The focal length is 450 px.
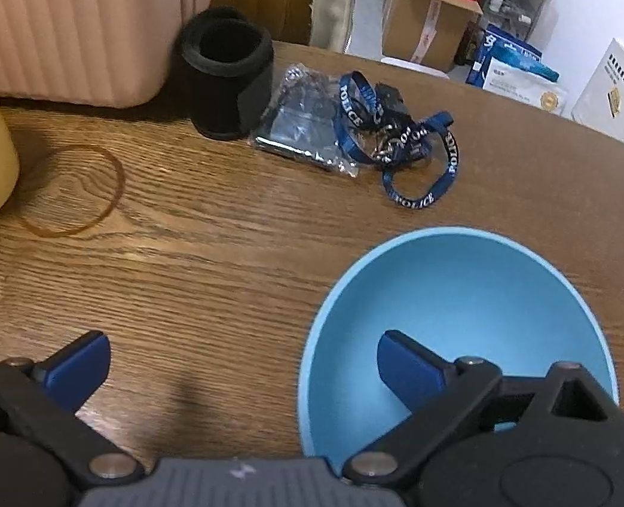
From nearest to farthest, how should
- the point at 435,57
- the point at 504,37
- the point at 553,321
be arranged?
the point at 553,321, the point at 504,37, the point at 435,57

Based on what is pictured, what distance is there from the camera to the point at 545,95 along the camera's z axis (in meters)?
1.345

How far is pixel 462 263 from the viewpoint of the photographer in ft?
0.669

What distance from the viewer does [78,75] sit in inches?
9.96

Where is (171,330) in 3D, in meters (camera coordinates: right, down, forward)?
(-0.073, 0.041, 0.226)

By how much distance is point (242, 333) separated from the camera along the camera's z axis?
0.763 ft

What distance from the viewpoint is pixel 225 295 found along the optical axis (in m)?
0.242

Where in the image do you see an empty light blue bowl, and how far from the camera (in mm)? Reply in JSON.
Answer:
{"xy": [456, 294], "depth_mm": 211}

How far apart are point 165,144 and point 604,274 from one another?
35.1cm

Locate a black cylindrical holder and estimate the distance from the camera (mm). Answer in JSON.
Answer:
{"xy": [226, 73], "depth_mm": 252}

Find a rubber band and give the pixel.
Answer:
[74,192]

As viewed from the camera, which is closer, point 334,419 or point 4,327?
point 334,419

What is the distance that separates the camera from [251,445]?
7.99 inches

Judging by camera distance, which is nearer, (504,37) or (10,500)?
(10,500)

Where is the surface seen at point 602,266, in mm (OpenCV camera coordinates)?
(237, 14, 306)

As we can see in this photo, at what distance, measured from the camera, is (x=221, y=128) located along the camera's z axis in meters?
0.291

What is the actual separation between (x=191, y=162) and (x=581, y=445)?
0.276 meters

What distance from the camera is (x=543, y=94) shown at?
134.4 cm

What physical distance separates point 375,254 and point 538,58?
1829mm

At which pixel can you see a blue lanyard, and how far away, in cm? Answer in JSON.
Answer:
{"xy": [397, 138], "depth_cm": 31.0}

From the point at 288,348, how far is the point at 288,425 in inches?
1.65
